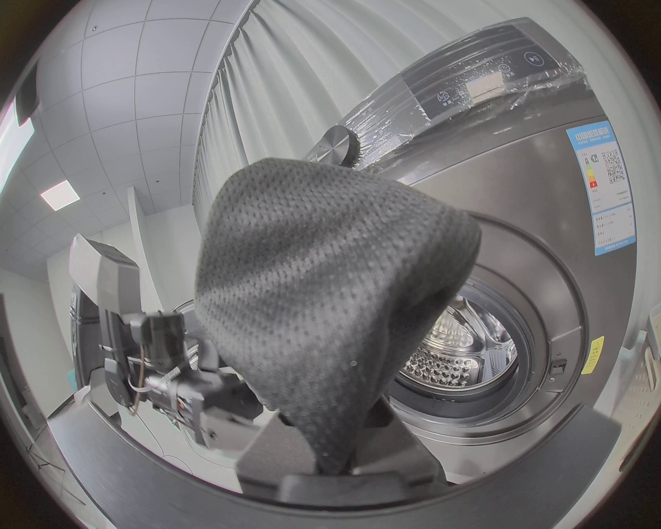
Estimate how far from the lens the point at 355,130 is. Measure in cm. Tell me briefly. Measured from the camera, the point at 355,130 is 18.2 cm away.
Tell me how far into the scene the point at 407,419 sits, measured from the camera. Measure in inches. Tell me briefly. The camera sees the point at 407,419 at a depth of 11.6 in.
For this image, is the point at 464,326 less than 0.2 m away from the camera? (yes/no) No.
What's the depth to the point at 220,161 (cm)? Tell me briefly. The camera is separated from the point at 220,161 by 150.2 cm.
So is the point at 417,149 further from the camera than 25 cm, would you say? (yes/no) No.
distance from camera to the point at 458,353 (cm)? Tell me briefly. The point at 458,353 lies at roughly 45.4 cm from the camera.
